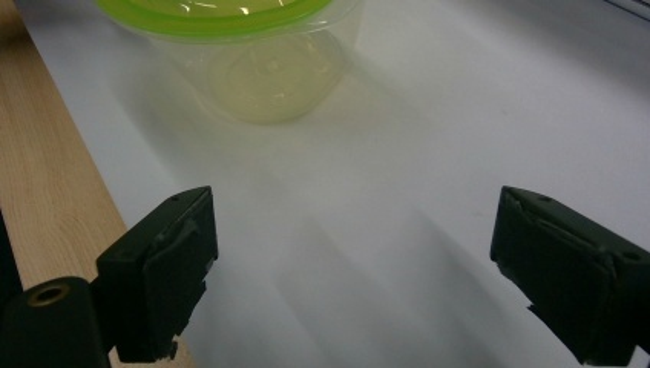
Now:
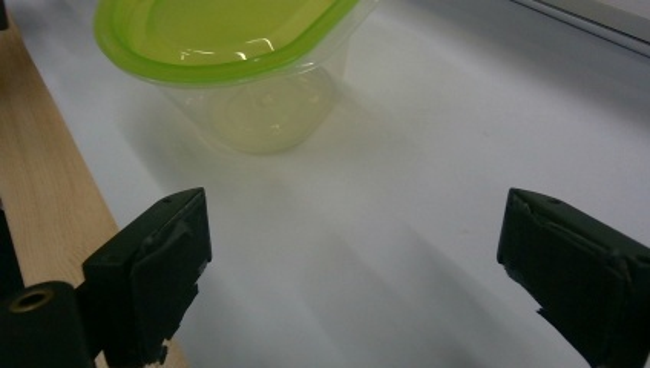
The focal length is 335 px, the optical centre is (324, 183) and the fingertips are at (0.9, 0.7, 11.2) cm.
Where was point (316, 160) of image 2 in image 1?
[323, 133]
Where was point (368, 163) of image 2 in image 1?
[378, 139]
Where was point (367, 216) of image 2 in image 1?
[376, 197]
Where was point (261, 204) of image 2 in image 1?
[264, 180]
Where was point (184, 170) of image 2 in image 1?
[182, 140]
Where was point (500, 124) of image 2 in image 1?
[515, 103]
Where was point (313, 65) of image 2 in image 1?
[326, 24]
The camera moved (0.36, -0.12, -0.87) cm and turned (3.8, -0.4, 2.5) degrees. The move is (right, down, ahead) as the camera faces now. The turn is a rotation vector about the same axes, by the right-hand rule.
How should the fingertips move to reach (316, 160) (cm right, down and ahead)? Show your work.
In image 1: (323, 133)
Lens distortion: small
Without the rotation = (323, 133) rotated by (-3.8, 0.4, -2.5) degrees = (324, 156)
Parallax in x = 324 − 316 = 8 px, too small to triangulate
Estimated depth ≈ 16.1 cm
Right of the camera = (x − centre x) × depth ÷ focal length = (316 − 324) × 16.1 ÷ 335 = -0.4 cm
Down from the camera = (y − centre y) × depth ÷ focal length = (160 − 183) × 16.1 ÷ 335 = -1.1 cm
Offset = (right, down, depth) − fingertips = (-0.4, -1.1, 16.1) − (0.9, 0.7, 11.2) = (-1.3, -1.8, 4.9) cm
Between the fingers? no
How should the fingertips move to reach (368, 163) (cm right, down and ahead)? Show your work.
In image 1: (378, 139)
Lens distortion: small
Without the rotation = (378, 139) rotated by (-3.8, 0.4, -2.5) degrees = (379, 159)
Parallax in x = 379 − 368 = 11 px
Pixels from centre = 379 − 324 = 55 px
Depth = (focal length × move right − pixels from centre × move ahead) ÷ parallax = (335 × 0.36 − 55 × (-0.87)) ÷ 11 = (120.6 − (-47.85)) ÷ 11 = 168.45 ÷ 11 = 15.3 cm
Right of the camera = (x − centre x) × depth ÷ focal length = (368 − 324) × 15.3 ÷ 335 = 2.0 cm
Down from the camera = (y − centre y) × depth ÷ focal length = (163 − 183) × 15.3 ÷ 335 = -0.9 cm
Offset = (right, down, depth) − fingertips = (2.0, -0.9, 15.3) − (0.9, 0.7, 11.2) = (1.1, -1.6, 4.1) cm
Between the fingers? no
